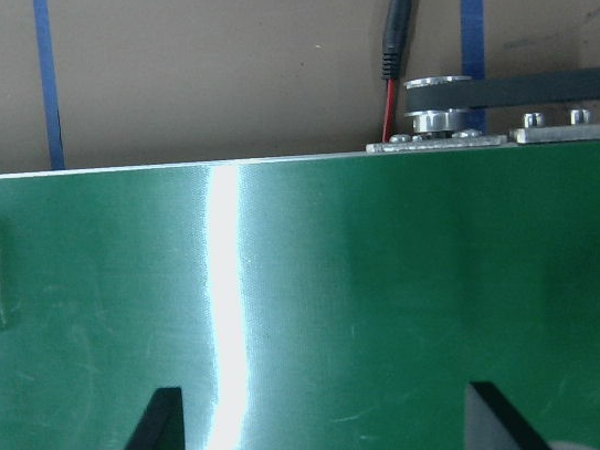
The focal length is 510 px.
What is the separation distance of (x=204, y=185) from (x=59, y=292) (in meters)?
0.095

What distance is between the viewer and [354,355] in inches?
8.08

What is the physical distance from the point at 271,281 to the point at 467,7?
6.03 inches

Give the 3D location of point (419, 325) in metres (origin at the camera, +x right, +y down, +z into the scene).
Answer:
(0.045, 0.038, 0.196)

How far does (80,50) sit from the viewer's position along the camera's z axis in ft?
0.960

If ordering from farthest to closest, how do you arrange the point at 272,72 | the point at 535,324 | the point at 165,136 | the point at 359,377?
1. the point at 165,136
2. the point at 272,72
3. the point at 359,377
4. the point at 535,324

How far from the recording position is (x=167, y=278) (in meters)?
0.224

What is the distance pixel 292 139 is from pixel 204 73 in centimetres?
6.1

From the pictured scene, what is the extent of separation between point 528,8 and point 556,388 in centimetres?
16.0

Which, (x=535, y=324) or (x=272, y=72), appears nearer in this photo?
(x=535, y=324)

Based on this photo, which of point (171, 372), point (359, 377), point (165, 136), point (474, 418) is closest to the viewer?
point (474, 418)

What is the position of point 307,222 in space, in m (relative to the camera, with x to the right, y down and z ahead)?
(0.003, -0.001, 0.201)

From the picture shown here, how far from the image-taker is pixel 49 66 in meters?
0.300

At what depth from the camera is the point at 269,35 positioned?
26.0 centimetres

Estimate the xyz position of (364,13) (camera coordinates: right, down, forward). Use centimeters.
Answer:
(3.1, -10.3, 24.5)

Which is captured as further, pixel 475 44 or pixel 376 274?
pixel 475 44

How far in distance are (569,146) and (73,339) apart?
0.226 meters

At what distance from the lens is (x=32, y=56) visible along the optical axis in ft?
0.994

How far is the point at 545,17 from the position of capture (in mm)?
224

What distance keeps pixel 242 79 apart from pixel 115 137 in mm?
86

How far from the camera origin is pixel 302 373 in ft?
0.697

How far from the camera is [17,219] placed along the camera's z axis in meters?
0.242
